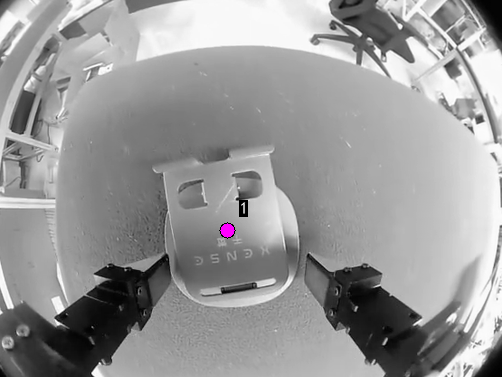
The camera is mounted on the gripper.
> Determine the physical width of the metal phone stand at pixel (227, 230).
Something like 9 cm.
